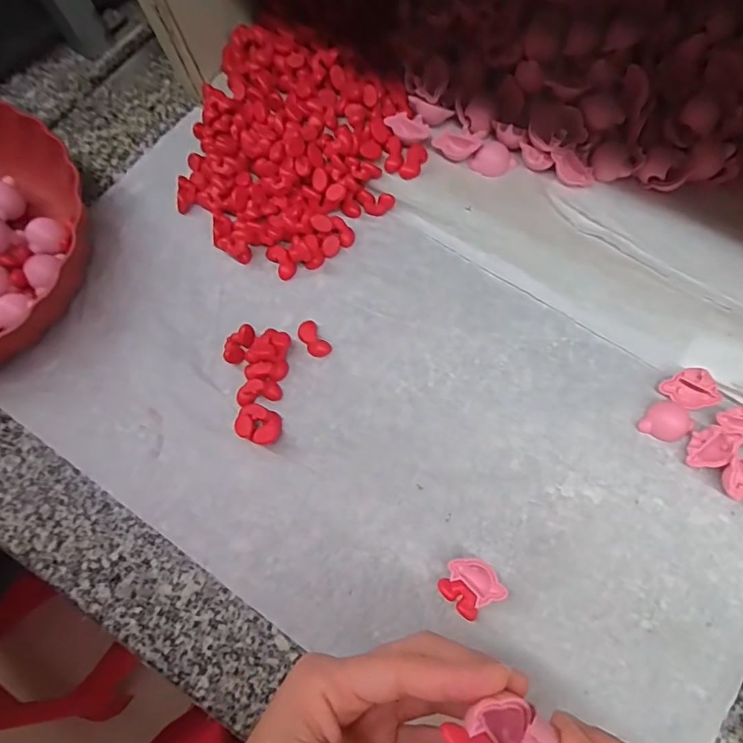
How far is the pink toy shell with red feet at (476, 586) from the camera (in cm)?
31.3
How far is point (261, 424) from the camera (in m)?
0.338
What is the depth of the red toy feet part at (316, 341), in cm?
37.2
